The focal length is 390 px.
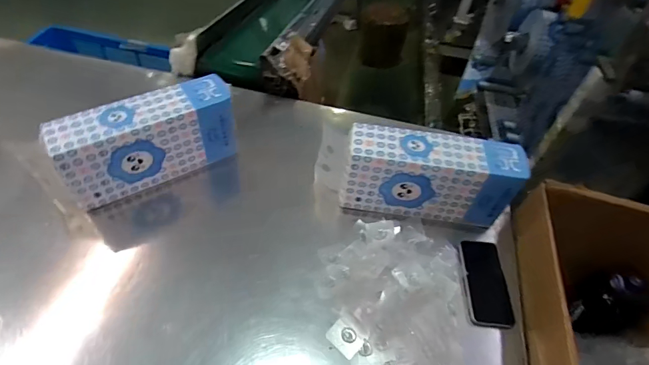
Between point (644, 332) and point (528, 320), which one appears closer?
point (528, 320)

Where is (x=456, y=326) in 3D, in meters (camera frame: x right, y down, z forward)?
(0.219, 0.238, 0.641)

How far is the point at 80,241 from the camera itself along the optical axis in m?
0.825

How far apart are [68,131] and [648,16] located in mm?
1282

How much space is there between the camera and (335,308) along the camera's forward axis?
2.145ft

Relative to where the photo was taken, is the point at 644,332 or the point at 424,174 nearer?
the point at 424,174

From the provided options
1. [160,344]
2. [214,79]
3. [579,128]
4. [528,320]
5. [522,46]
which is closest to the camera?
[160,344]

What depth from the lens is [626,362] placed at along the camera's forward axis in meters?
0.823

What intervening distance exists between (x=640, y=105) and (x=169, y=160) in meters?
1.163

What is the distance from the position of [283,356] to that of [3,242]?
0.548 metres

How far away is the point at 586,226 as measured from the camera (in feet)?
2.823

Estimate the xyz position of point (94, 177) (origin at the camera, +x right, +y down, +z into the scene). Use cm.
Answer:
(-42.2, -0.9, 70.9)

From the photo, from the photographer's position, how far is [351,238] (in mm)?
754

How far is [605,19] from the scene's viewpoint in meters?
1.154

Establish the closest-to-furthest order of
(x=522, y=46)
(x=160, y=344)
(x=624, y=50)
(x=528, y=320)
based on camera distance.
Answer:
(x=160, y=344) < (x=528, y=320) < (x=624, y=50) < (x=522, y=46)

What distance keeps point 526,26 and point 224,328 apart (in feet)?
6.120

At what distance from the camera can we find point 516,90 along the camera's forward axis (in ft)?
7.056

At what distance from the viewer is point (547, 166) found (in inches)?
45.53

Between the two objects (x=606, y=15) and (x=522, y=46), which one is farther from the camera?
(x=522, y=46)

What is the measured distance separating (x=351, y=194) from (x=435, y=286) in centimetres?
23.0

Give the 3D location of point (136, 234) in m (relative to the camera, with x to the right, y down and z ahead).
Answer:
(-0.399, 0.110, 0.822)

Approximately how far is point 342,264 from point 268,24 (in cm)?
100.8

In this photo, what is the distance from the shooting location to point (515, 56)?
1.859 m
